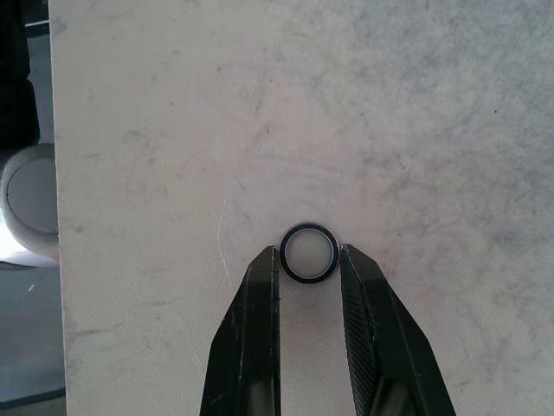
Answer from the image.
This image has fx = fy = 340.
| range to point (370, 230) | 11.2 centimetres |
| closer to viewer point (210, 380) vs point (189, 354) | Point (210, 380) |
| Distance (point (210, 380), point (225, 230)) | 5.7 centimetres |
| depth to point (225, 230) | 11.4 centimetres |
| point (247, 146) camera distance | 11.7 centimetres |
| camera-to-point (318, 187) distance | 11.4 centimetres |
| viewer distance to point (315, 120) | 11.7 centimetres |
